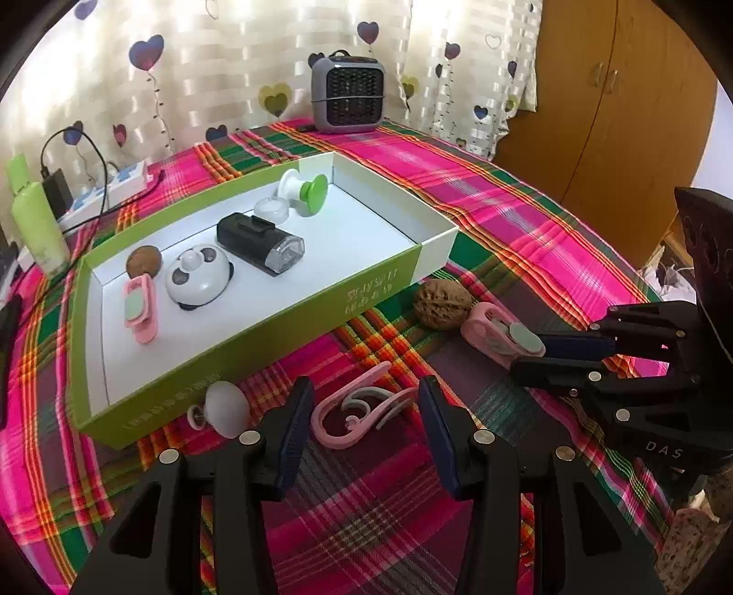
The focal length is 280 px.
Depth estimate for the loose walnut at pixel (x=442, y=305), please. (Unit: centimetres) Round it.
The loose walnut at pixel (x=442, y=305) appears at a camera distance of 15 cm.

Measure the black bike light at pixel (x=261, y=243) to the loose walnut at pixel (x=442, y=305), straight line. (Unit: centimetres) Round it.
The 3D distance between the black bike light at pixel (x=261, y=243) and the loose walnut at pixel (x=442, y=305) comes to 11 cm.

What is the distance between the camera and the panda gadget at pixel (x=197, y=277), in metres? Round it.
The camera is separated from the panda gadget at pixel (x=197, y=277) by 0.15 m.

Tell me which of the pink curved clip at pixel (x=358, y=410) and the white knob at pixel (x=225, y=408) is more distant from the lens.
Checking the pink curved clip at pixel (x=358, y=410) against the white knob at pixel (x=225, y=408), the farther from the camera turns out to be the pink curved clip.

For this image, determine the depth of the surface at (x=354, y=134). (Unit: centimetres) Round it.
Along the camera's viewing axis, the surface at (x=354, y=134) is 38 cm out.

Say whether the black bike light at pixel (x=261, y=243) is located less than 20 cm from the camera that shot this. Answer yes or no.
yes

